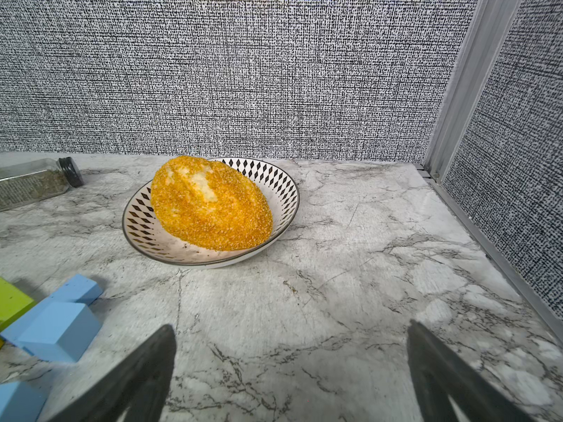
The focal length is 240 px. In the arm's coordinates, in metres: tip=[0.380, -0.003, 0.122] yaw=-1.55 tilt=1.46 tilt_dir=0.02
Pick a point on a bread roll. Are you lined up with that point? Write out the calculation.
Bread roll: pixel (212, 203)
Spot straight below the gripper: below the picture
Error right in the picture ≈ -0.083 m
Error up in the picture ≈ 0.150 m
Picture right, in the arm's axes = (cos(yaw), sin(yaw)) = (cos(-1.55), sin(-1.55)) = (0.021, -1.000)
Picture up, in the arm's axes = (-sin(yaw), cos(yaw)) = (1.000, 0.021)
Move = error right × picture right + error up × picture up = -0.083 × (0.021, -1.000) + 0.150 × (1.000, 0.021) = (0.148, 0.086) m
New position = tip + move = (0.380, -0.003) + (0.148, 0.086) = (0.528, 0.083) m
Length of the move = √(0.148² + 0.086²) = 0.171 m
Lined up (within 0.02 m)? 0.171 ≥ 0.02, so no
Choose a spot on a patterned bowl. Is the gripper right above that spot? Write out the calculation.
Patterned bowl: pixel (280, 183)
Spot straight below the gripper: below the picture
Error right in the picture ≈ -0.019 m
Error up in the picture ≈ 0.244 m
Picture right, in the arm's axes = (cos(yaw), sin(yaw)) = (cos(-1.55), sin(-1.55)) = (0.021, -1.000)
Picture up, in the arm's axes = (-sin(yaw), cos(yaw)) = (1.000, 0.021)
Move = error right × picture right + error up × picture up = -0.019 × (0.021, -1.000) + 0.244 × (1.000, 0.021) = (0.244, 0.024) m
New position = tip + move = (0.380, -0.003) + (0.244, 0.024) = (0.624, 0.021) m
Length of the move = √(0.244² + 0.024²) = 0.245 m
Lined up (within 0.02 m)? 0.245 ≥ 0.02, so no
